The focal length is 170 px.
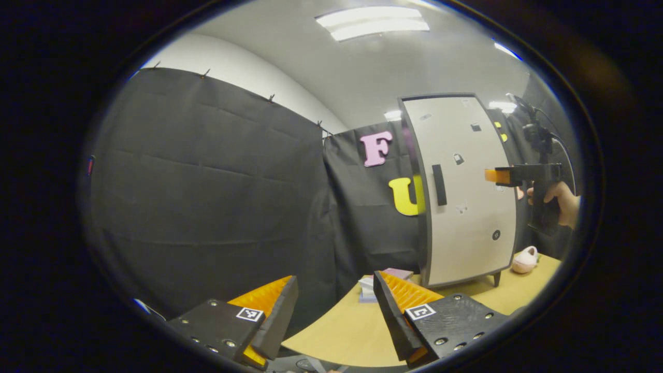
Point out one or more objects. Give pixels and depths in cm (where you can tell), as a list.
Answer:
- dark vertical handle (439, 185): 48.9 cm
- worktop (336, 331)
- cabinet (466, 191): 44.9 cm

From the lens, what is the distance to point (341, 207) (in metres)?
1.321

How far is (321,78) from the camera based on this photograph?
6.902ft

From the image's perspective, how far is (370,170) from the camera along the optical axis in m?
1.359

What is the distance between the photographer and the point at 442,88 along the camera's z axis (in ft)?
6.336

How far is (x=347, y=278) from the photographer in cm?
113.5

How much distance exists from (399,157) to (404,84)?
1983 mm

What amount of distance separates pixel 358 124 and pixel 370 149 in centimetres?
245.1

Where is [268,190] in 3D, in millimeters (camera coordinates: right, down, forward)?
(-371, 15, 928)

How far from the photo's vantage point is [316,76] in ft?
6.755

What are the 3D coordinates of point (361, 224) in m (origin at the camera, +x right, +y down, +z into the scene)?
(0.225, 0.310, 1.202)

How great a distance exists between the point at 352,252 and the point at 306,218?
1.533 ft

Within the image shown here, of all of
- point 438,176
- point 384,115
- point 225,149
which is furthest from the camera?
point 384,115

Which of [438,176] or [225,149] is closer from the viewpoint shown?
[438,176]

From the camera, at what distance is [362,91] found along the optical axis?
240.8cm

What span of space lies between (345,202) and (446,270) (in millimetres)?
954

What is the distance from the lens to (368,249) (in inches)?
44.29

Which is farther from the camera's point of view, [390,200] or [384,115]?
[384,115]
